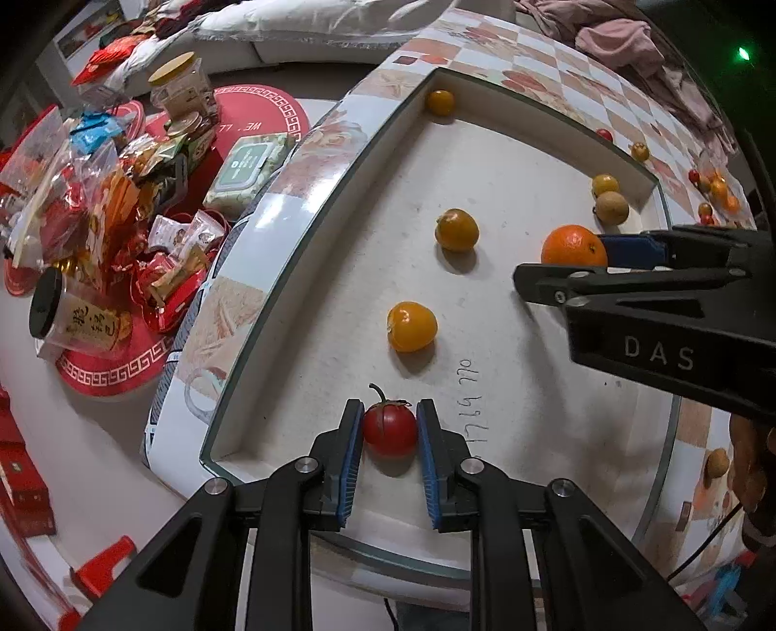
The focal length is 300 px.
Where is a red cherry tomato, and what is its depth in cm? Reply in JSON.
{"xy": [391, 431], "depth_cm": 11.0}
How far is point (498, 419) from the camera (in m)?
0.13
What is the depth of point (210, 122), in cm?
39.6
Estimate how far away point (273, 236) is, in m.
0.16
